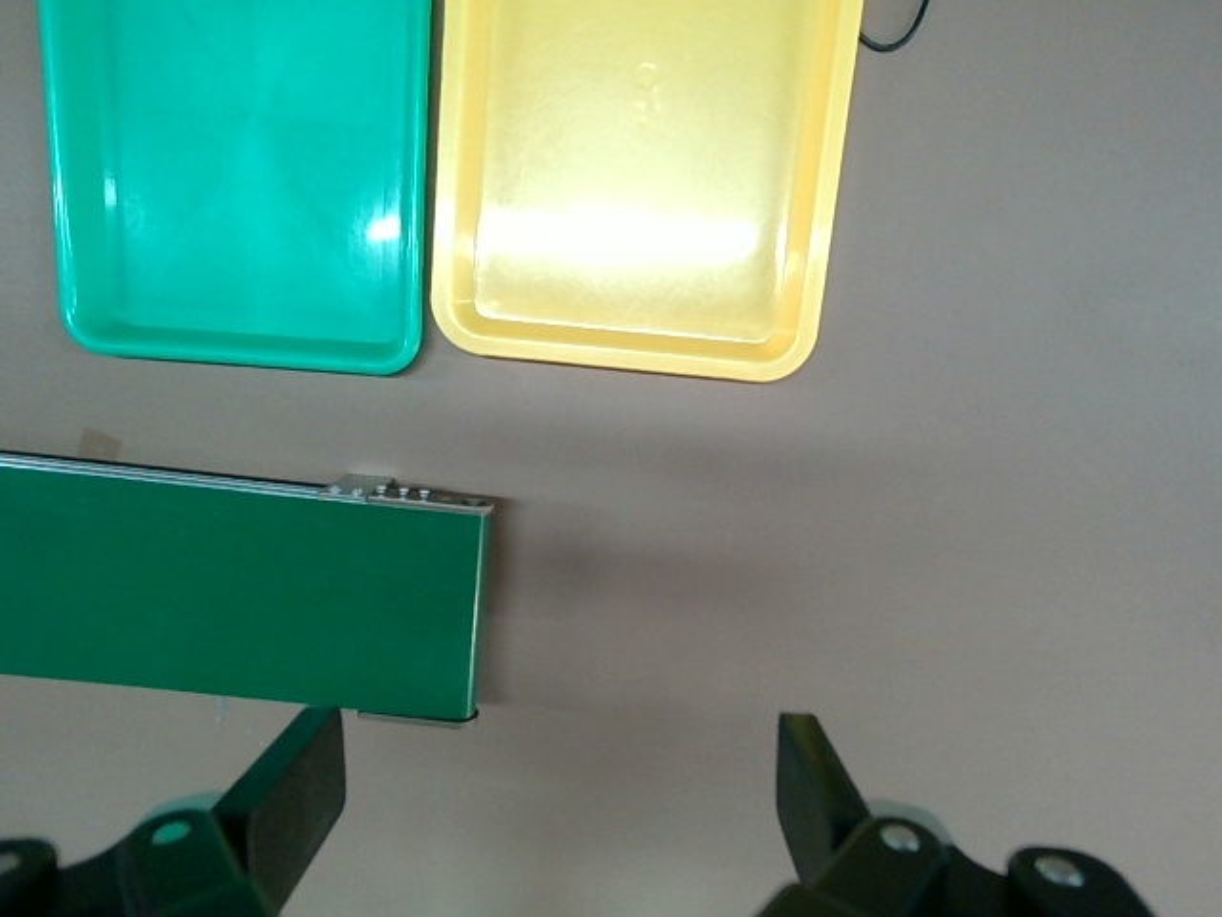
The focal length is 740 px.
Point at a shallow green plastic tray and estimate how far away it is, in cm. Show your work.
Pixel: (239, 138)
Edges: (52, 187), (422, 187)
Size in the image = 422 − 52 = 370 px
True size ≈ 25.0 cm
Distance = focal length × true size ÷ size in the image = 740 × 25.0 ÷ 370 = 50.0 cm
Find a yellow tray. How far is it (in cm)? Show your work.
Pixel: (638, 151)
Edges: (438, 169), (834, 192)
Size in the image = √((834 − 438)² + (192 − 169)²) = 397 px
True size ≈ 26.4 cm
Distance = focal length × true size ÷ size in the image = 740 × 26.4 ÷ 397 = 49.2 cm
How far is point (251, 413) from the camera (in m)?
0.546
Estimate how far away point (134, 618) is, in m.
0.499
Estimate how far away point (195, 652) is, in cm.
50.3
